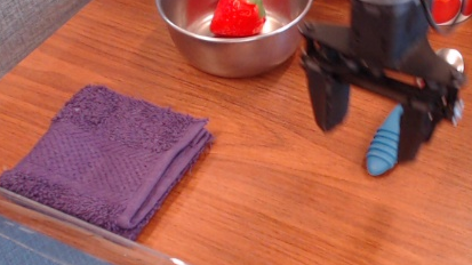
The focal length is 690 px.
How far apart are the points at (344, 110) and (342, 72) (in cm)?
4.2
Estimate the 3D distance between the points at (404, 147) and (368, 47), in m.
0.065
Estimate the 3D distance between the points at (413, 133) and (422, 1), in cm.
7.2
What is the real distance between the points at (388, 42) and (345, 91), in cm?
7.4
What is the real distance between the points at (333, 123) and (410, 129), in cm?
6.4
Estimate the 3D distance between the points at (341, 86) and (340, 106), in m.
0.015
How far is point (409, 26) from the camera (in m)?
0.374
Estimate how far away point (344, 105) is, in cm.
44.2
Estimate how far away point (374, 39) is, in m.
0.371
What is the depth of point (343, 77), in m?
0.410
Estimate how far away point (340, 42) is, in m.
0.394
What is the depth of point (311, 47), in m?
0.415
